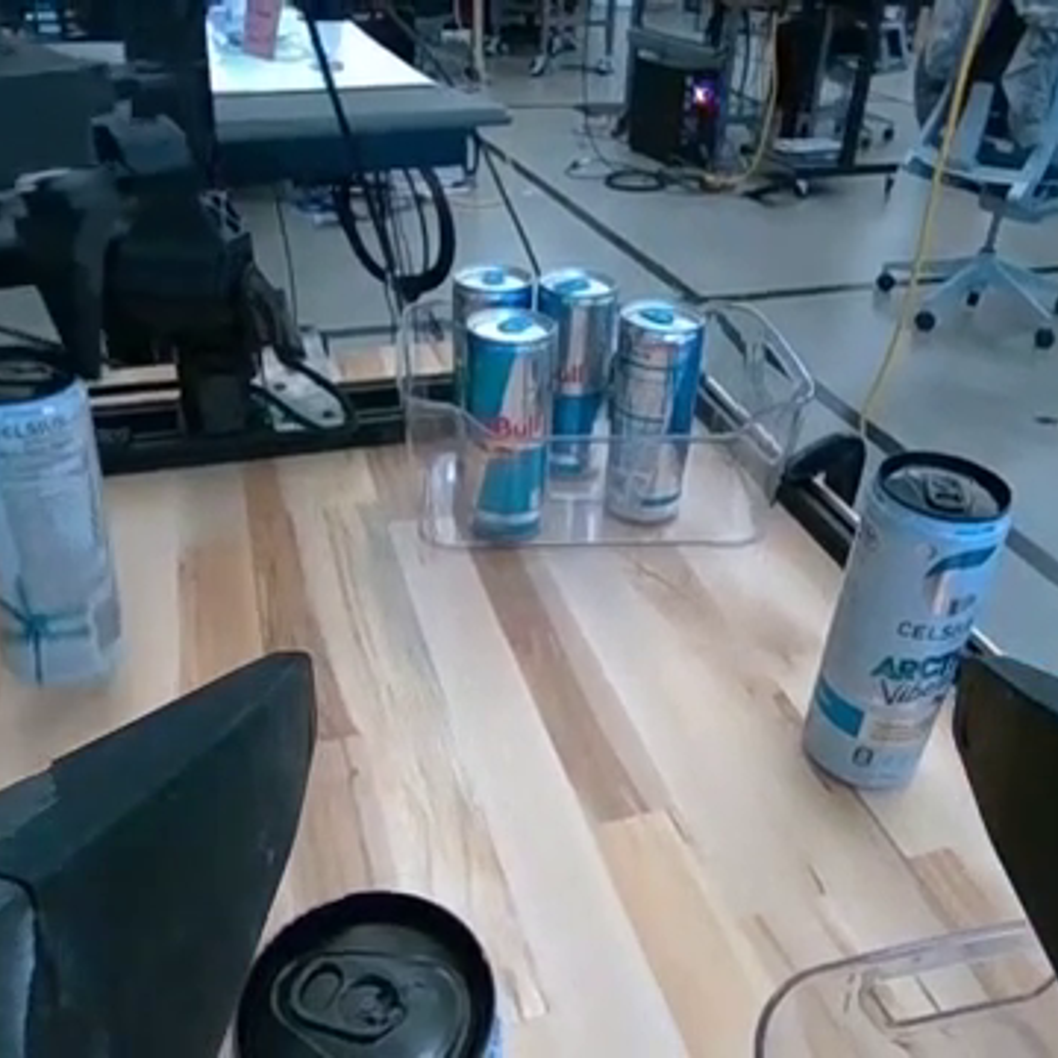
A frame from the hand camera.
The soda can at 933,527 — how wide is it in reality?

About 5.4 cm, judging by the image.

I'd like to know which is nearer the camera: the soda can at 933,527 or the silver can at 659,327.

The soda can, I think.

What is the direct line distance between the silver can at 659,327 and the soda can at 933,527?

Approximately 24.9 cm.

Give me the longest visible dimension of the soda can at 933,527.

16.0 cm end to end.

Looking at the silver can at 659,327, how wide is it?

Somewhere near 5.2 cm.

